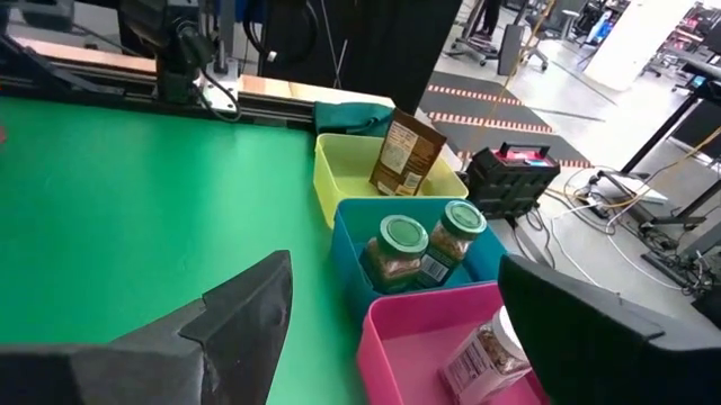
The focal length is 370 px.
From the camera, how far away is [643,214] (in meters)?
2.549

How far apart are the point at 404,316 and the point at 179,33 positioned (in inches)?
17.06

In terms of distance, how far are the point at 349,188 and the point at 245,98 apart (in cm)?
24.0

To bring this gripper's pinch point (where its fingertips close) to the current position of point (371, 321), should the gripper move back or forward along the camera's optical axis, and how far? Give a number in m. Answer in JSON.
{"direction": "forward", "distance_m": 0.186}

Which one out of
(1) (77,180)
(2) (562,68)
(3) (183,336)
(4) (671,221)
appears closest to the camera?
(3) (183,336)

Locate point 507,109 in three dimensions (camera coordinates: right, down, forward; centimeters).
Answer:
(132.1, -90.0, 344.8)

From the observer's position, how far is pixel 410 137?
47.0 cm

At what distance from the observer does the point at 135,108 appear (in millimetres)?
504

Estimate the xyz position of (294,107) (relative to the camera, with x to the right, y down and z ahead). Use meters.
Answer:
(-0.122, -0.164, 0.614)

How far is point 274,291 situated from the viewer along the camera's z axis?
3.54 inches

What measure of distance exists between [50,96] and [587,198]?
2.883 meters

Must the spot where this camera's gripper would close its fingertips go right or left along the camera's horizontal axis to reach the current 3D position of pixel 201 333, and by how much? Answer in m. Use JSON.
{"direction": "left", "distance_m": 0.039}

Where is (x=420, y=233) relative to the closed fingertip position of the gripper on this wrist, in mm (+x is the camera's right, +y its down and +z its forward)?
(37, 7, 218)

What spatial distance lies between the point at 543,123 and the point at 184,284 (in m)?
3.736

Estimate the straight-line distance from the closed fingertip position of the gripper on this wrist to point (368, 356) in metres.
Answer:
0.226

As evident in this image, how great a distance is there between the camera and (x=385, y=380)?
0.279 metres

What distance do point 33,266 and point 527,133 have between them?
3379 millimetres

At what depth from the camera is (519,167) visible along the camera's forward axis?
5.955 ft

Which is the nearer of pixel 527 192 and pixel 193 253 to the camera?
pixel 193 253

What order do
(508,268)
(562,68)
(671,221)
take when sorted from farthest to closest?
(562,68) → (671,221) → (508,268)

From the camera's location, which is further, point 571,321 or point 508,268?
point 508,268

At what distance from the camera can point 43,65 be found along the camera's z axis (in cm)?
44.7

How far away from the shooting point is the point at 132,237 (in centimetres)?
36.1

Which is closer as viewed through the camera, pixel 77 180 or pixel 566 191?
pixel 77 180

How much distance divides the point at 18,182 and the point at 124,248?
0.449 ft

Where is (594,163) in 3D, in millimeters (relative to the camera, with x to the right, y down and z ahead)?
(1932, -352, 3103)

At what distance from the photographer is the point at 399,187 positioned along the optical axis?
505 millimetres
